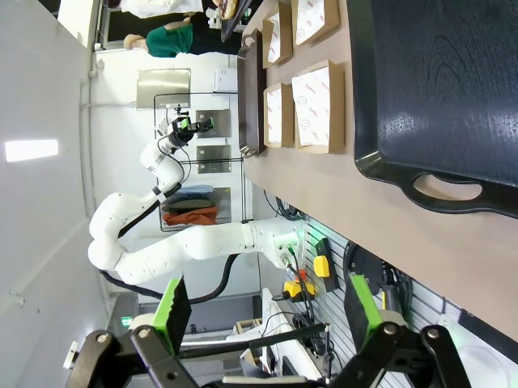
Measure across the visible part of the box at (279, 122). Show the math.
Physical size ≈ 14.4 cm
Endpoints: (279, 83), (279, 146)
Apparent size = 146 − 83 = 63 px
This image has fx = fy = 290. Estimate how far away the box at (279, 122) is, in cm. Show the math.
Distance from the camera = focal length × physical size / apparent size = 290 × 14.4 / 63 = 66.3 cm
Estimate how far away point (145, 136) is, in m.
3.977
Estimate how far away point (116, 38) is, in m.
3.754
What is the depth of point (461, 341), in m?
0.345
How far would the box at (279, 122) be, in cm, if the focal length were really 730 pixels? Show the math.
Distance from the camera = focal length × physical size / apparent size = 730 × 14.4 / 63 = 166.9 cm
